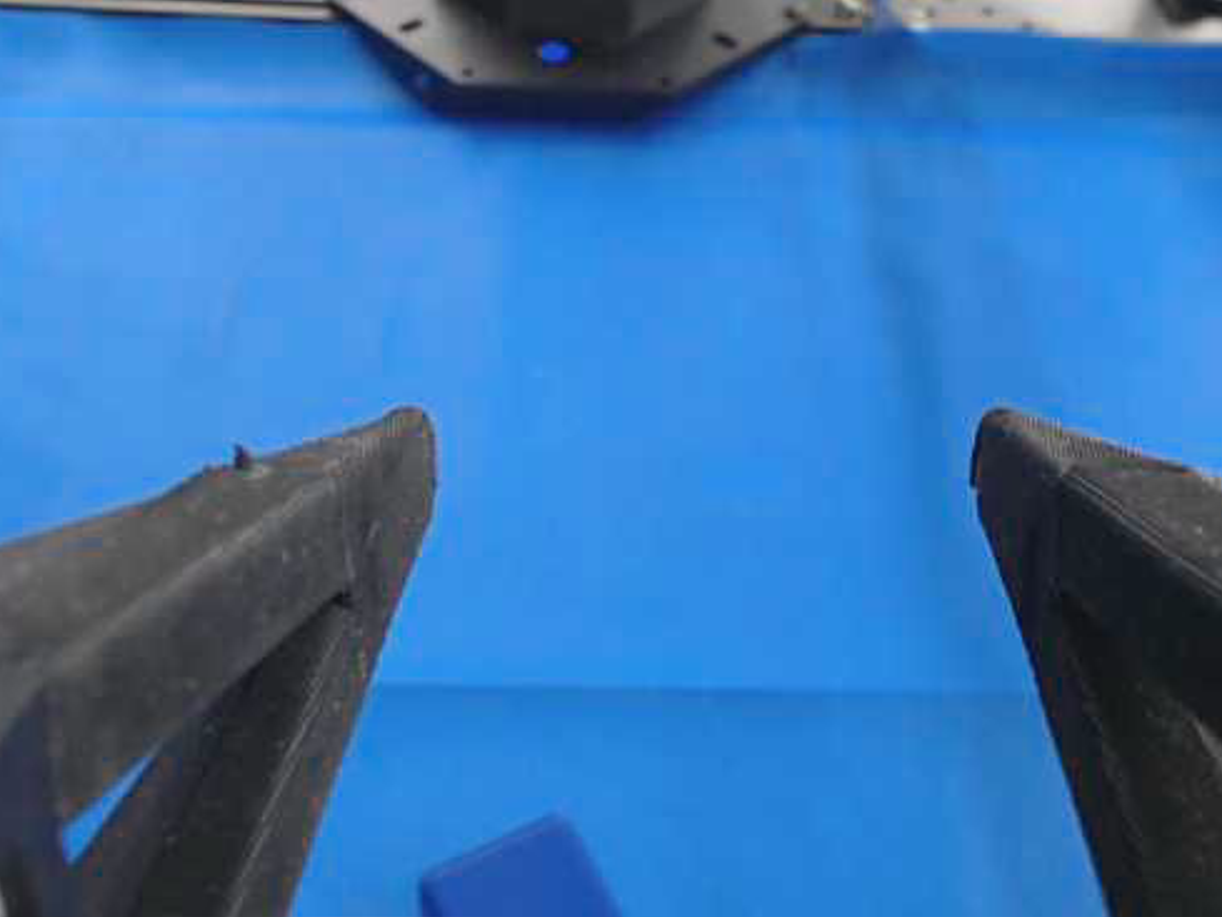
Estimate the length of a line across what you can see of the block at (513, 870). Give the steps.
Real span ≈ 4.1 cm
Edge pixels: (428, 870), (598, 870)
Apparent span = 598 − 428 = 170 px
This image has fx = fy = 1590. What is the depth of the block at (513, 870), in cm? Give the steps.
Depth = focal length × real span / apparent span = 1590 × 4.1 / 170 = 38.3 cm
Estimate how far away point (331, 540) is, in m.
0.14
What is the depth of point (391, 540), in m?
0.15
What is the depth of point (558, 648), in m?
0.46
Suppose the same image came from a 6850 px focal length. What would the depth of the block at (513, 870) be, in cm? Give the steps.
Depth = focal length × real span / apparent span = 6850 × 4.1 / 170 = 165.2 cm
